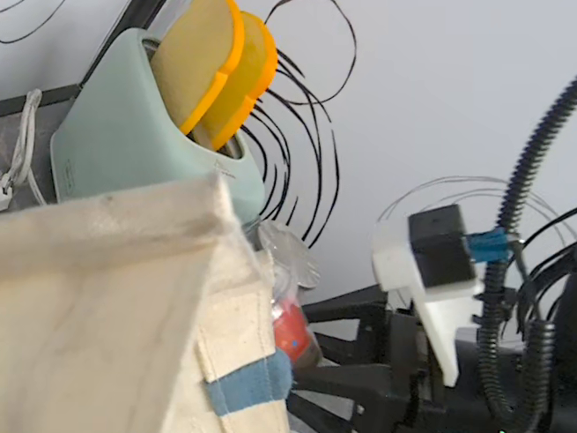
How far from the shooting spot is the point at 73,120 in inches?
23.18

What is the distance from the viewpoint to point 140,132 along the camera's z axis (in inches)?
19.98

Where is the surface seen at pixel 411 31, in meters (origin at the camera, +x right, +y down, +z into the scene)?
(0.116, -0.184, 0.738)

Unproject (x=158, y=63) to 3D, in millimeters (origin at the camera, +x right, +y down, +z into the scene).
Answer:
(-126, -140, 579)

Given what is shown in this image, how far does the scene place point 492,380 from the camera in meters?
0.39

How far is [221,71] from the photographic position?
519 mm

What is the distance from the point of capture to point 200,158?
50.5 cm

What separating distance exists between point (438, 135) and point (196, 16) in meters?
0.32

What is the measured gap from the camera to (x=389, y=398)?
14.71 inches

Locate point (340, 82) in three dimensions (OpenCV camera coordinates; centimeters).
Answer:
(4.9, -14.5, 77.0)

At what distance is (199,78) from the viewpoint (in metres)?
0.53

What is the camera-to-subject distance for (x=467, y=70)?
0.74 m

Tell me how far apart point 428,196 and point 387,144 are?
0.07 metres

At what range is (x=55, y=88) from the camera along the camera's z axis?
29.18 inches
